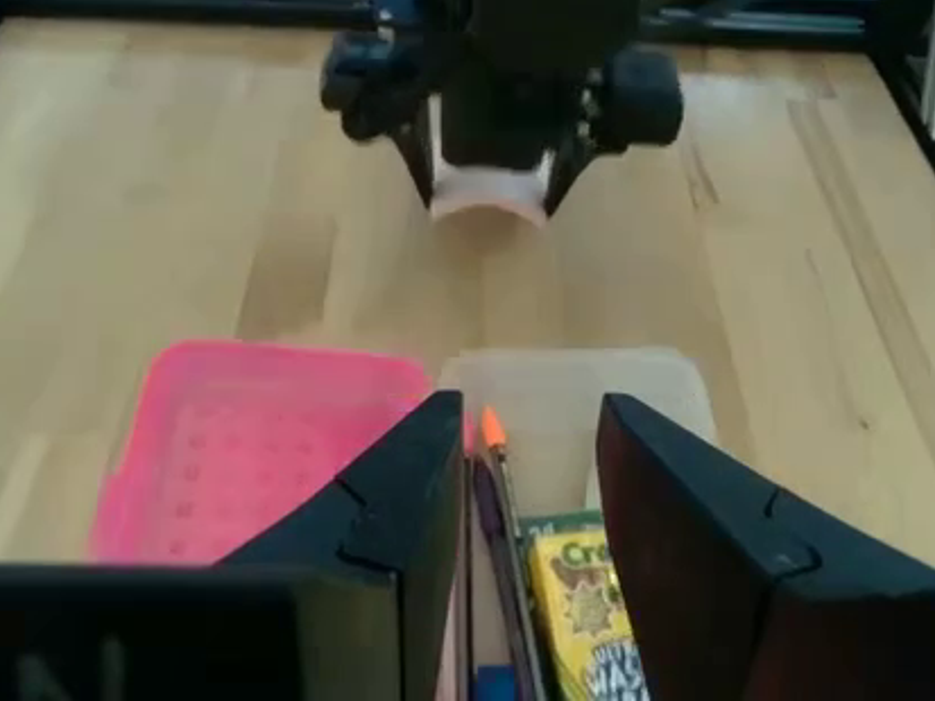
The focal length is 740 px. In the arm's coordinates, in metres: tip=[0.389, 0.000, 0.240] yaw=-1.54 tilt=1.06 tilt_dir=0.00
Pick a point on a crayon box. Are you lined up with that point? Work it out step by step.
Crayon box: at (578, 609)
Where the gripper would land if lowered vertically: below the picture
Error right in the picture ≈ 0.045 m
Error up in the picture ≈ 0.041 m
Picture right, in the arm's axes = (cos(yaw), sin(yaw)) = (cos(-1.54), sin(-1.54)) = (0.031, -1.000)
Picture up, in the arm's axes = (-sin(yaw), cos(yaw)) = (1.000, 0.031)
Move = error right × picture right + error up × picture up = 0.045 × (0.031, -1.000) + 0.041 × (1.000, 0.031) = (0.042, -0.044) m
Target = tip + move = (0.389, 0.000) + (0.042, -0.044) = (0.431, -0.044) m
Distance to move = √(0.042² + (-0.044)²) = 0.061 m
Lined up (within 0.02 m)? 0.061 ≥ 0.02, so no
